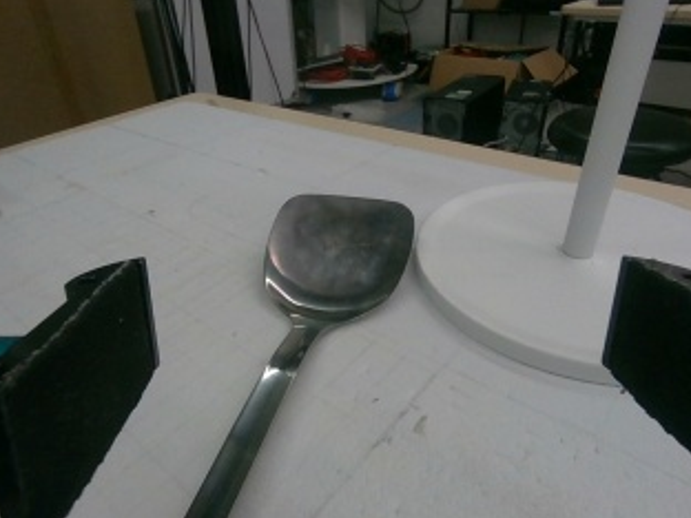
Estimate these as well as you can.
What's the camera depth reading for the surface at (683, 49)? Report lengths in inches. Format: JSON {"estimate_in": 67.3}
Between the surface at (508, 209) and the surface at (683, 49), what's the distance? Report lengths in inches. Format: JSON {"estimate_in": 72.6}
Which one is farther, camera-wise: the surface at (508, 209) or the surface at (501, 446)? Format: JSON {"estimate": "surface at (508, 209)"}
